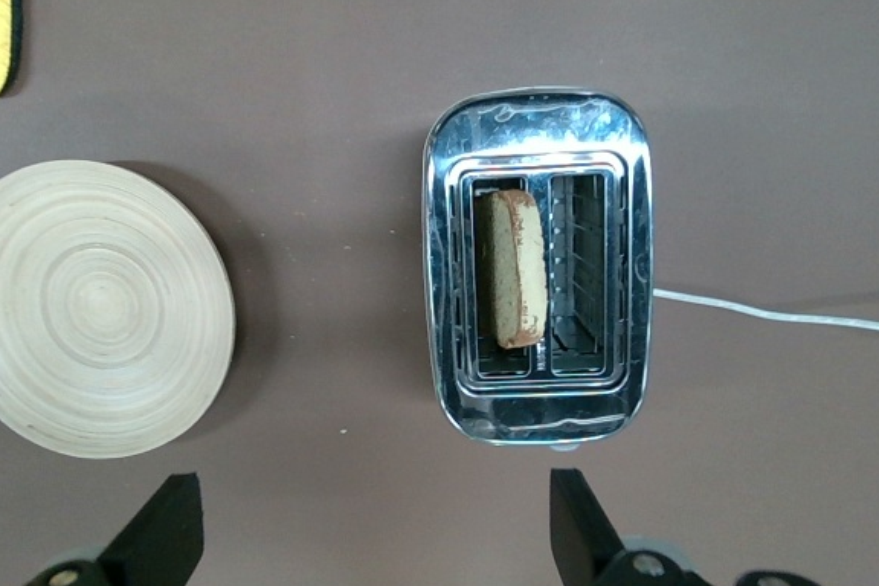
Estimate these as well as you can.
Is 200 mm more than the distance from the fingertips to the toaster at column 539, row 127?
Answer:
no
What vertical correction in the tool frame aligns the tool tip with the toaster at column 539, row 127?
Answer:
up: 123 mm
